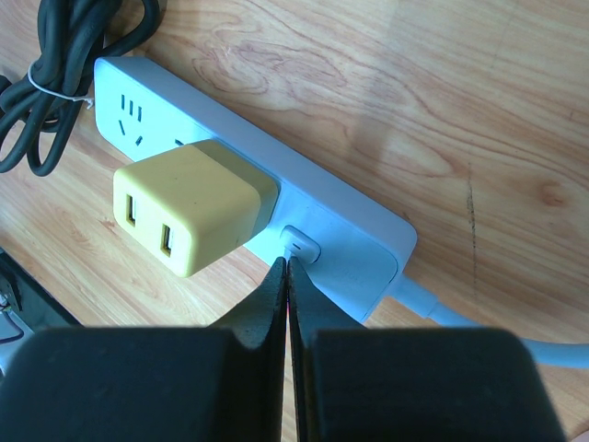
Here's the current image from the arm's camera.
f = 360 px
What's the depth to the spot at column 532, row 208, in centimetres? 11.8 cm.
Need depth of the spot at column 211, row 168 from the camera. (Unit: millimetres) 128 mm.
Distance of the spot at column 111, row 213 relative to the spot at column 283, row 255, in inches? 7.5 in.
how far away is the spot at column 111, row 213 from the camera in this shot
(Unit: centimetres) 28.0 cm.
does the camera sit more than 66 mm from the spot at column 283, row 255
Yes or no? Yes.
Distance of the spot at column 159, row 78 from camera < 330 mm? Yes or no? Yes.
